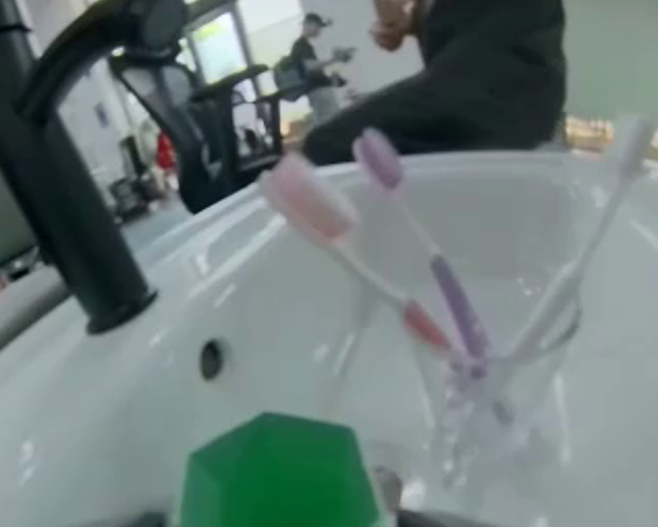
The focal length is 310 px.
Based on this photo, what's the distance between point (52, 119) and the black faucet at (30, 119) (m)? Digits only.
0.010
How far is the black faucet at (30, 119) from me, looking through this camera (m)? Digits only.
0.102
Less than 0.06 m between the lens and point (52, 119)? Answer yes or no.
no
How far is point (237, 77) from me, looking through this camera (m)? Digits only.
0.862
depth check: point (515, 478) vs point (55, 297), which is farther
point (55, 297)
How do point (223, 297) and point (208, 258) compare, which is closer to the camera?
point (223, 297)
Report the depth value at point (559, 391). Measure in m. Digits only.
0.193
